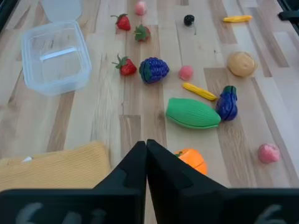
Need to align with the folded tan cloth at (43,171): what's my horizontal and vertical correction?
=> Shift it 0.130 meters left and 0.122 meters down.
Is the purple eggplant at (228,102) on the left or right of the gripper as seen in the photo?
=> Hmm, right.
